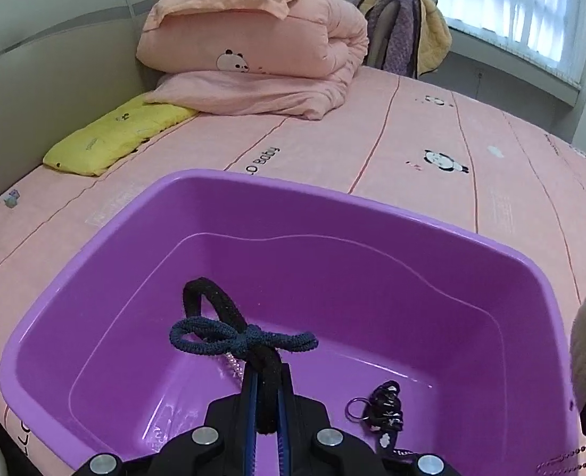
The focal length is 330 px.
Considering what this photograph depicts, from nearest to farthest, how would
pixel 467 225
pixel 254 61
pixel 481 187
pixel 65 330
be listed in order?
pixel 65 330 < pixel 467 225 < pixel 481 187 < pixel 254 61

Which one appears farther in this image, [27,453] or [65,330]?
[27,453]

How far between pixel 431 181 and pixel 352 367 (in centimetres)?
47.9

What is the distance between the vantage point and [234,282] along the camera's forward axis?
1.160 feet

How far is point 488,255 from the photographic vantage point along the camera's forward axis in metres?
0.241

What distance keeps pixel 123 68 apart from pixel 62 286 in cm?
95.9

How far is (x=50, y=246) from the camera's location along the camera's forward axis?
46.9 centimetres

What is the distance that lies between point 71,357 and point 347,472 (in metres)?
0.218

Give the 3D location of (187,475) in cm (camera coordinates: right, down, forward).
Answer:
(-2.3, 5.1, 5.5)

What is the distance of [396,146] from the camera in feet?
2.556

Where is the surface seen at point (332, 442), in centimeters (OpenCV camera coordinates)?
(1.1, 5.0, 6.9)

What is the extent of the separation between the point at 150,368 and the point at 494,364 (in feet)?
1.097

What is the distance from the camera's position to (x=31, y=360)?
0.146 m

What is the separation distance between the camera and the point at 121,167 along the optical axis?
67.3 centimetres

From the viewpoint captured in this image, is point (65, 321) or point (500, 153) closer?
point (65, 321)

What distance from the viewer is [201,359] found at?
341 mm

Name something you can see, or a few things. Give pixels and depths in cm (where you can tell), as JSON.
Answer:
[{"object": "purple plastic tub", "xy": [373, 212], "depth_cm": 26.4}, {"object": "dark blue knotted band", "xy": [241, 339]}, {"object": "folded pink quilt", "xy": [256, 52], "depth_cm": 78.9}]

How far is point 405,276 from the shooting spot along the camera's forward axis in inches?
11.18
